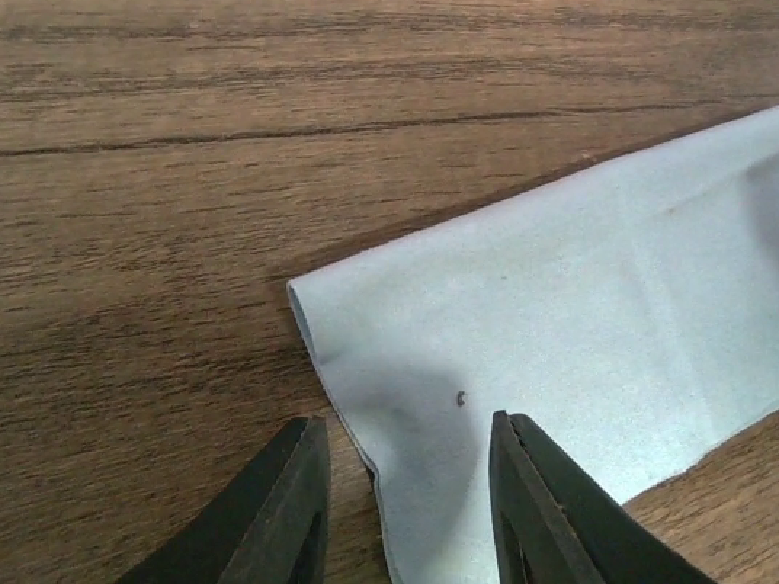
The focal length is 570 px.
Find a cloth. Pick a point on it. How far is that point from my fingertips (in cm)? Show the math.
Where the fingertips would meet: pixel (410, 449), depth ≈ 9.5 cm
Cloth: pixel (644, 302), depth ≈ 12.6 cm
Forward = object depth - fingertip depth = 12.6 - 9.5 = 3.1 cm
Right of the fingertips ≈ 5.2 cm
Down from the fingertips ≈ -2.1 cm
Distance = √(forward² + right² + down²) = √(3.1² + 5.2² + (-2.1)²) = 6.4 cm
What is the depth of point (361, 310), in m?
0.102
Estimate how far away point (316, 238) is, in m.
0.105
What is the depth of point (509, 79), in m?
0.125
